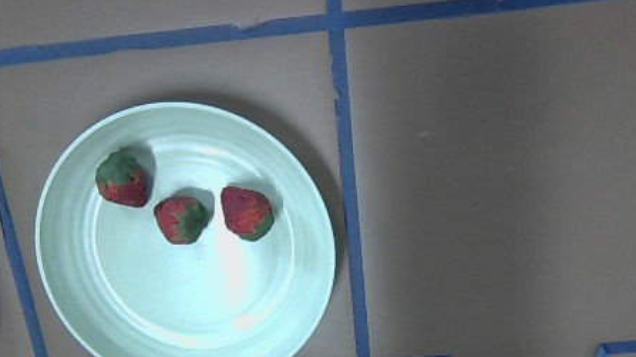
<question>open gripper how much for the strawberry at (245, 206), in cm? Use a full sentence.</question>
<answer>To fit around the strawberry at (245, 206), the fingers should spread 2.9 cm.</answer>
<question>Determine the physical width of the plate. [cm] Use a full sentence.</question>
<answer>The width of the plate is 19.5 cm.</answer>
